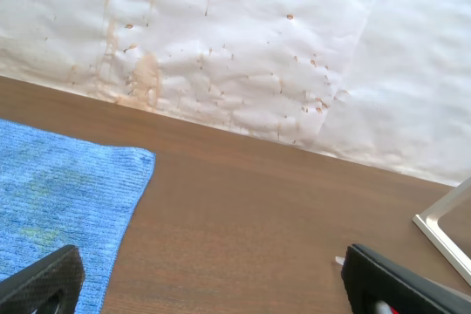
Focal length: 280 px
Q: Which direction and how far sideways to align the fingertips with the cloth located at (38, 190), in cm?
A: Left by 21.4 centimeters.
Q: What's the approach-axis offset to the cloth located at (38, 190) from the fingertips, in cm?
A: 20.1 centimeters.
